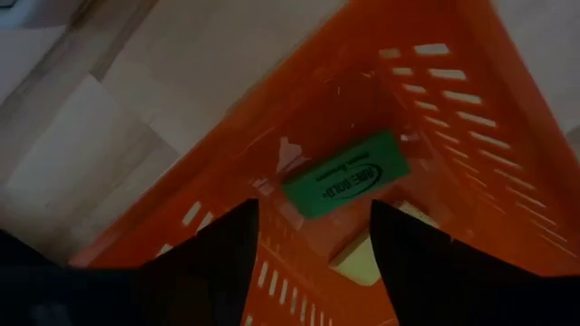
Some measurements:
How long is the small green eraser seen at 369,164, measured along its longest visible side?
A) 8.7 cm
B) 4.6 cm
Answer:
B) 4.6 cm
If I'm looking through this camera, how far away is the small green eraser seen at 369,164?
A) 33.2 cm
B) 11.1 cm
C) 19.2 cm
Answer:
B) 11.1 cm
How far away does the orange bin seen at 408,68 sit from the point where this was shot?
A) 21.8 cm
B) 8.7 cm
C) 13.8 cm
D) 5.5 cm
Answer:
B) 8.7 cm
